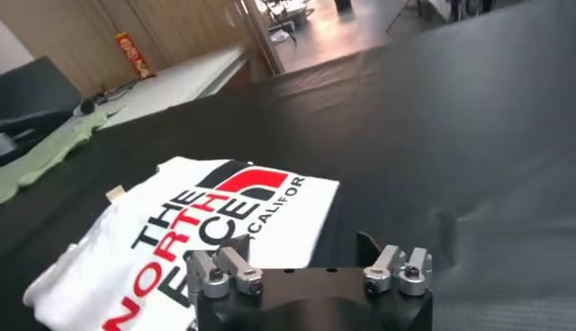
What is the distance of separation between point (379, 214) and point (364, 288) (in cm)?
11.0

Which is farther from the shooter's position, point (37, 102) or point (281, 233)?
point (37, 102)

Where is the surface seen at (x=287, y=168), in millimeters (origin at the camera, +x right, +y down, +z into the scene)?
(-2, -2, 353)

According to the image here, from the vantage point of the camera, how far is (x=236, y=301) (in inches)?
5.48

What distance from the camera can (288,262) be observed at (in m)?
0.252

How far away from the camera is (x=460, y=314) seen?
0.170 meters

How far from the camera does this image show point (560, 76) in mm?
290

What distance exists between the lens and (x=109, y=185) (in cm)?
53.6

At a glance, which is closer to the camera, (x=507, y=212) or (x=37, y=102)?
(x=507, y=212)

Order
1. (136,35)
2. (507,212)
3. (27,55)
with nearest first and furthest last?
(507,212) → (136,35) → (27,55)

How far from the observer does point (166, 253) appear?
0.277 m

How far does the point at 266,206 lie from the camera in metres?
0.291

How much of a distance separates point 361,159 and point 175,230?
0.204m

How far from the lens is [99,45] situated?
1.721 metres

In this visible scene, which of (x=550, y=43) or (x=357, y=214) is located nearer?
(x=357, y=214)

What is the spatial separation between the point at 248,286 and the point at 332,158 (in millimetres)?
214

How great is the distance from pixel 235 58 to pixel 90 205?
74.5cm

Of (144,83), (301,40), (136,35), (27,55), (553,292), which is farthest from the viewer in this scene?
(301,40)

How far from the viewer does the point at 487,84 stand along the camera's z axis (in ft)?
1.063

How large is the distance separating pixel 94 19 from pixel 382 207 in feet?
6.810

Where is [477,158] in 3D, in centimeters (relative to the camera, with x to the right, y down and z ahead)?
(16.1, -1.0, 25.3)

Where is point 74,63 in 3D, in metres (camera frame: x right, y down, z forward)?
(-1.262, -0.627, 1.717)

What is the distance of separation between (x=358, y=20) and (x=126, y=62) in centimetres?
307.0
